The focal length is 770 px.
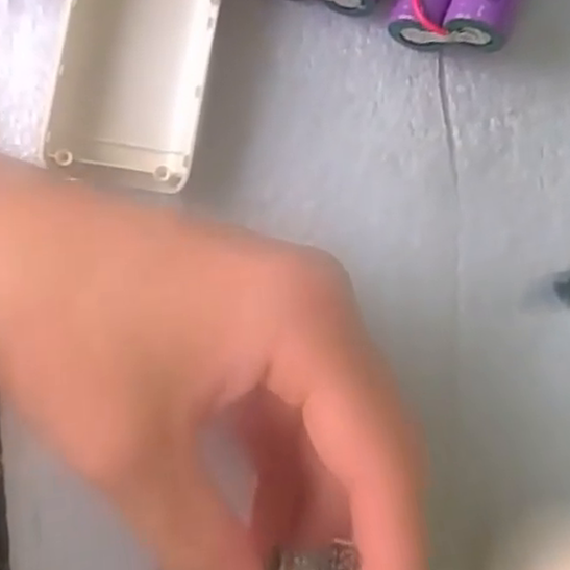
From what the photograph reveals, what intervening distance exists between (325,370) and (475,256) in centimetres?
8.2

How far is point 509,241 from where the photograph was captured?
223 mm

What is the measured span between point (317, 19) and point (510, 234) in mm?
86

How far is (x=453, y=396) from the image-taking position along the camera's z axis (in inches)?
8.77

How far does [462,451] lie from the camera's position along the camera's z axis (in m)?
0.22

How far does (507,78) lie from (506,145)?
20mm

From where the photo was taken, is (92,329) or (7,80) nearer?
(92,329)

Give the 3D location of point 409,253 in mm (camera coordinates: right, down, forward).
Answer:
(36, -10, 224)

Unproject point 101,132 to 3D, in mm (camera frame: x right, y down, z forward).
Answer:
(-54, -45, 223)

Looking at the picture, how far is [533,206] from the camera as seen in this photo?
0.733ft

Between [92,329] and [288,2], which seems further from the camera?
[288,2]

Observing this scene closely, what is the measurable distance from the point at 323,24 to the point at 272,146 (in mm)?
41

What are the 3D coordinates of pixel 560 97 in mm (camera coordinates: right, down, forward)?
(82, -56, 225)

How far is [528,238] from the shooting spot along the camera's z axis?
223 mm

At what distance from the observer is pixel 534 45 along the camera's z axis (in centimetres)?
22.5

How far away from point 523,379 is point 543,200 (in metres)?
0.05

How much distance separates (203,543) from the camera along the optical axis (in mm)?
169

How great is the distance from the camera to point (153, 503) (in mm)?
162

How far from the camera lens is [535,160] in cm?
22.4

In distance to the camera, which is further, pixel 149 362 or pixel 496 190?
pixel 496 190

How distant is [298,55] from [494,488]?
13.5cm
